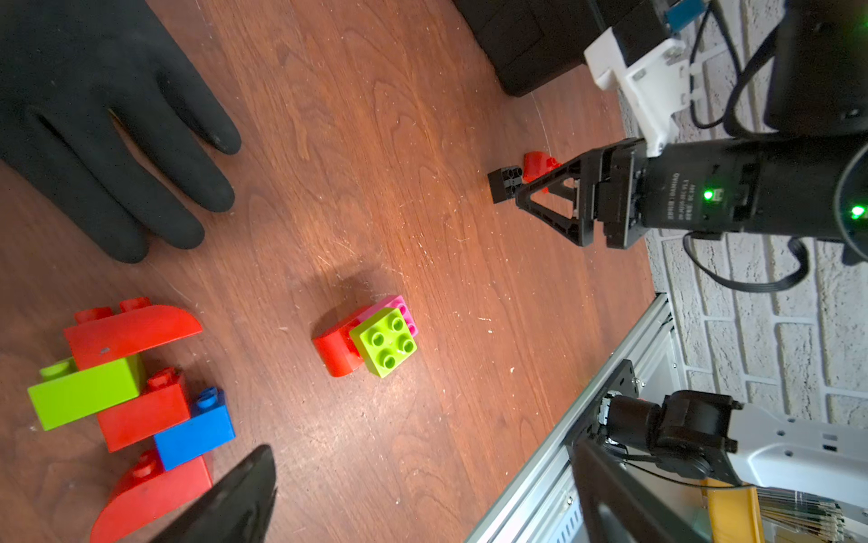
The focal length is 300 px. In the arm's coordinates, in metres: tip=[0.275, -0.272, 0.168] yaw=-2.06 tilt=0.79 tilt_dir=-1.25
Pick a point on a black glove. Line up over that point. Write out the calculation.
Black glove: pixel (108, 126)
Going straight down, the gripper lands at: (306, 366)
Error right in the picture ≈ -0.103 m
Error up in the picture ≈ 0.126 m
Picture right, in the arm's axes = (cos(yaw), sin(yaw)) = (cos(-2.06), sin(-2.06)) = (-0.470, -0.883)
Picture up, in the arm's axes = (-sin(yaw), cos(yaw)) = (0.883, -0.470)
Move = error right · picture right + error up · picture up = -0.103 · (-0.470, -0.883) + 0.126 · (0.883, -0.470) = (0.160, 0.032) m
Goal = tip + move = (0.275, -0.272) + (0.160, 0.032) = (0.435, -0.240) m
Length of the move = √(0.160² + 0.032²) = 0.163 m
Lined up before the move (within 0.02 m)? 0.163 ≥ 0.02, so no
